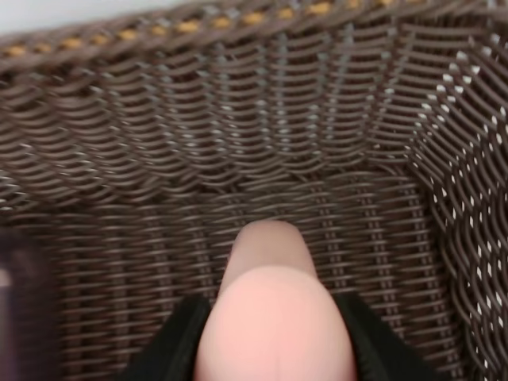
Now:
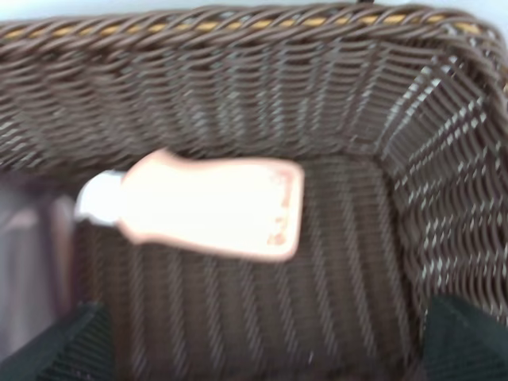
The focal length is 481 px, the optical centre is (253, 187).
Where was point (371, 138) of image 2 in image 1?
[401, 142]
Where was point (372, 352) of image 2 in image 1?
out of view
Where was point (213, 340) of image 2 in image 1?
out of view
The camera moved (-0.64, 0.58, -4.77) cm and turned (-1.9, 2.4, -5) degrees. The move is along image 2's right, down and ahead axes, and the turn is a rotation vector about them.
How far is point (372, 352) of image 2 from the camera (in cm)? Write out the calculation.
Same point in image 1: out of view, so can't triangulate
Depth ≈ 29.2 cm
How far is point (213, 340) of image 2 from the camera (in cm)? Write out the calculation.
Same point in image 1: out of view, so can't triangulate
Depth ≈ 29.3 cm
